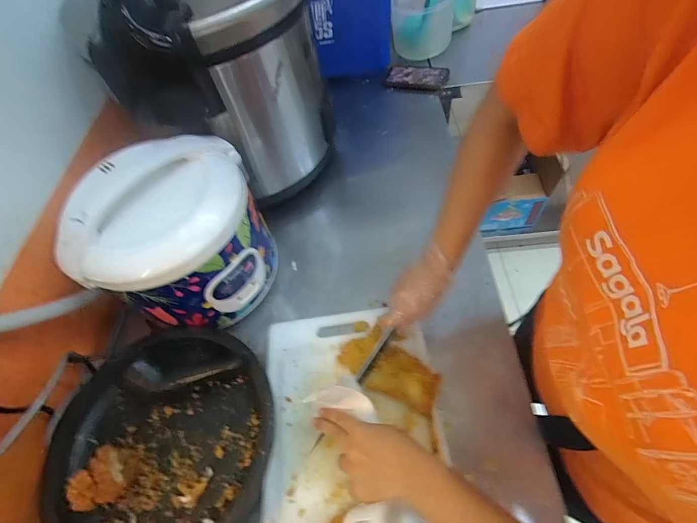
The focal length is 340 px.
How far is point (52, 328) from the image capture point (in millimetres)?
481

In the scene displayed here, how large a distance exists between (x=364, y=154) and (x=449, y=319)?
0.42 metres

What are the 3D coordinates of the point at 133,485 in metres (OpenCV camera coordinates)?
(-0.272, 0.285, 0.433)

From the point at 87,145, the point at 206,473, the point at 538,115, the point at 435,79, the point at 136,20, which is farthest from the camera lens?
the point at 435,79

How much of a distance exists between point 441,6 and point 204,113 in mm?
666

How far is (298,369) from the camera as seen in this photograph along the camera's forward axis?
0.53 metres

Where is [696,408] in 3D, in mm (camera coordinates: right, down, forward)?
(175, 74, 171)

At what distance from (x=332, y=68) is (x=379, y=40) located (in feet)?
0.50

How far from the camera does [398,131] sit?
2.645 feet

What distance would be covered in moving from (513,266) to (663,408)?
54.31 inches

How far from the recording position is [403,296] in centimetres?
47.3

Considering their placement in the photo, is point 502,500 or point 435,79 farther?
point 435,79

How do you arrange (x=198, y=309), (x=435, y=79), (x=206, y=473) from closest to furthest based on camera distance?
(x=206, y=473) → (x=198, y=309) → (x=435, y=79)

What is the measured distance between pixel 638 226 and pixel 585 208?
37 mm

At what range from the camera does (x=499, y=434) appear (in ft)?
1.50

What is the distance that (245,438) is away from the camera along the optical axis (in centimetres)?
44.9

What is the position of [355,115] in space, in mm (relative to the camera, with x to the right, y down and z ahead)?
(17, -357, 834)

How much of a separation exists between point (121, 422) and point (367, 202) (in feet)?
1.80

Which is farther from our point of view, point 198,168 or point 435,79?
point 435,79

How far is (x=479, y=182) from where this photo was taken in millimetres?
403

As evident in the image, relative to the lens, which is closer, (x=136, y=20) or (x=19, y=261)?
(x=136, y=20)

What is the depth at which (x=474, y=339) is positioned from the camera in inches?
20.75

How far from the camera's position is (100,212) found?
0.43m
